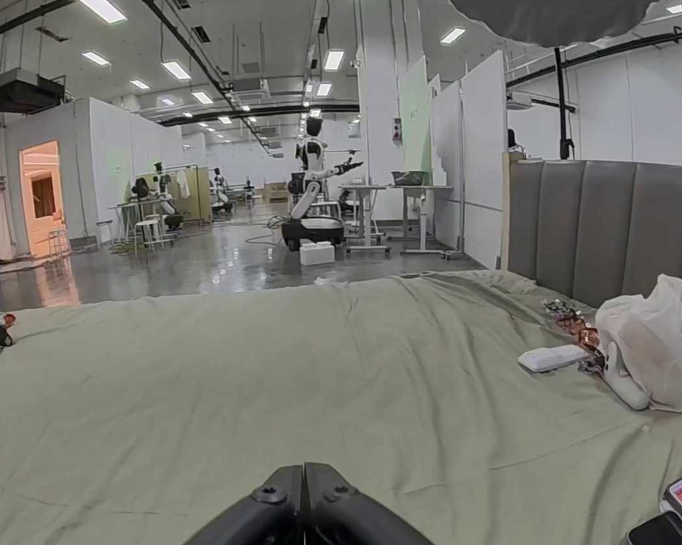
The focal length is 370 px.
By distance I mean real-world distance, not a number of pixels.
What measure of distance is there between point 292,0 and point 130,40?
317.7cm

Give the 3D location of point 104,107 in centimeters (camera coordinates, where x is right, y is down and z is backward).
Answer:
(-447.6, -335.2, -572.7)

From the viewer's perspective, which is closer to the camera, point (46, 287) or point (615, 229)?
point (615, 229)

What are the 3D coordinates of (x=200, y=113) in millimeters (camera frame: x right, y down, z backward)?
(-2789, -3315, -6718)

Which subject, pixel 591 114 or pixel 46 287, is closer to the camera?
pixel 46 287

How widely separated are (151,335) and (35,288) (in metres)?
4.24

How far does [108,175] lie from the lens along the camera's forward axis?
5.91m

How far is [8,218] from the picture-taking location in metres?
5.15

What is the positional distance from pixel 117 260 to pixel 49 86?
4.07m

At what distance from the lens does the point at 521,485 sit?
30.5 centimetres

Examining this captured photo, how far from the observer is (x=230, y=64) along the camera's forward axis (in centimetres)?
689.8

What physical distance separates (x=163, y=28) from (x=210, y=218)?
12.721 ft

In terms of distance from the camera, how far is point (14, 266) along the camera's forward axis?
15.546 ft

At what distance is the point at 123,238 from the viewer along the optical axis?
597.6 centimetres

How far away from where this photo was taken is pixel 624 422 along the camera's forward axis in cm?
37.2

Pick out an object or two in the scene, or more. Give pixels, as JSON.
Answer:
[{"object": "white plastic bag", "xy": [643, 349]}]

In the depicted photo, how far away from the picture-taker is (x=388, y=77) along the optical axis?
5.50m

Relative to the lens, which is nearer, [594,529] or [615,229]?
[594,529]
